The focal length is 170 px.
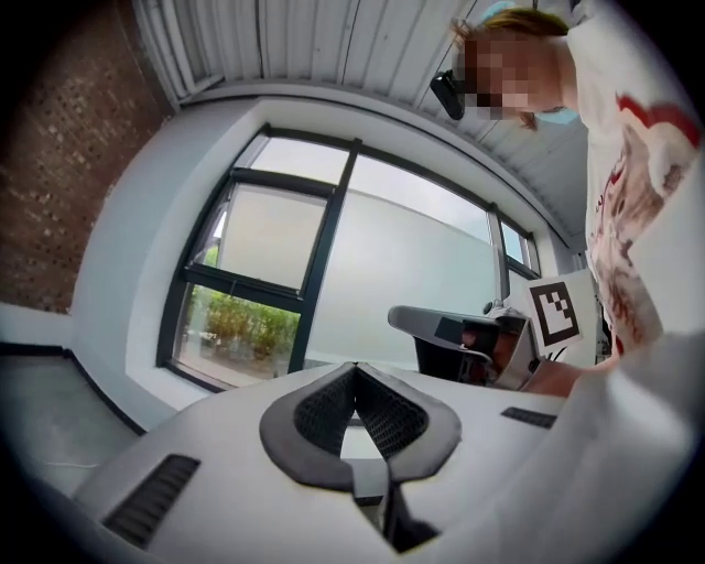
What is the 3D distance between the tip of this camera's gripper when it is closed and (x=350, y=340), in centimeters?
94.7

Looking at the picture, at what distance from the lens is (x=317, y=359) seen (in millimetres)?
938

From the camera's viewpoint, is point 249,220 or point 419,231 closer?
point 249,220

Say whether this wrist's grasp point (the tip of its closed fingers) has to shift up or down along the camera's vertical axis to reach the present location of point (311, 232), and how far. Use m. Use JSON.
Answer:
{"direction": "up", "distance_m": 0.389}

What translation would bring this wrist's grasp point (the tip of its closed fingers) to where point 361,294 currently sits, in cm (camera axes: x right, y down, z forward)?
(5.1, 4.1, 96.1)

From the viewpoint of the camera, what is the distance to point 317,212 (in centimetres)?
117.4

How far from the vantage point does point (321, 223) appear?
1.050 meters

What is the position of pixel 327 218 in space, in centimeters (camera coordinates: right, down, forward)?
(-16.6, -40.9, 105.4)

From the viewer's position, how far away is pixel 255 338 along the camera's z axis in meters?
0.922

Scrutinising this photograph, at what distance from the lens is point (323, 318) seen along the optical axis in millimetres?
995

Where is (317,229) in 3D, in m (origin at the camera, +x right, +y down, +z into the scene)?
(-0.249, -0.362, 1.142)

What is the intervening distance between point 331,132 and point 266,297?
5.114ft

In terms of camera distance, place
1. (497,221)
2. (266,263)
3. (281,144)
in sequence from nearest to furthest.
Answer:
(266,263) → (281,144) → (497,221)

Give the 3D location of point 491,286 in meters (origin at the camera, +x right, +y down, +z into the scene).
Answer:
(1.322, 0.065, 1.306)

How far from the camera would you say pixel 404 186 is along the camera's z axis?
1348mm

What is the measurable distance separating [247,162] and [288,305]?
1.324 meters

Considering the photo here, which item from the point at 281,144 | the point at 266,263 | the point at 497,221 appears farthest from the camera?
the point at 497,221

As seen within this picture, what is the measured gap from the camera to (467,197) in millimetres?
1478

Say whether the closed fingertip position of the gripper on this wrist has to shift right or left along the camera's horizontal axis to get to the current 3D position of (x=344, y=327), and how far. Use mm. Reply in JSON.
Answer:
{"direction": "left", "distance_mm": 61}

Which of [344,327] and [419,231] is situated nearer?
[344,327]

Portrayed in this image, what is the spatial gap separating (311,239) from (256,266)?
16.42 inches

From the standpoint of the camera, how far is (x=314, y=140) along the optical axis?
127.2cm

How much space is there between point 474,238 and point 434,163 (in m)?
0.833

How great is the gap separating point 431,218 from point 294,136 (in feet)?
4.945

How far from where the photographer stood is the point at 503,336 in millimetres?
118

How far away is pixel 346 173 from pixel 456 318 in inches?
53.50

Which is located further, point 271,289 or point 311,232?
point 311,232
